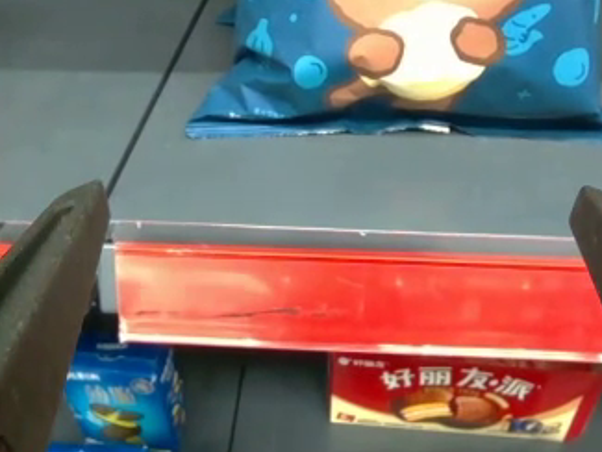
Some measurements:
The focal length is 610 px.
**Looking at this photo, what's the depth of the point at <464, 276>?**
roughly 0.23 m

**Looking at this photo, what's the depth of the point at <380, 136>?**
roughly 0.29 m

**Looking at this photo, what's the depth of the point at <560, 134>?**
roughly 0.29 m

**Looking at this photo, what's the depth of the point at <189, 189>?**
roughly 0.26 m

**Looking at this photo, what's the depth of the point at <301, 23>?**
roughly 0.25 m

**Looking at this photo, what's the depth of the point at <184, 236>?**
roughly 0.24 m

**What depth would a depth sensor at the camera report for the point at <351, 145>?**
roughly 0.28 m

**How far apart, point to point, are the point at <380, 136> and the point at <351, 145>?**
roughly 0.02 m

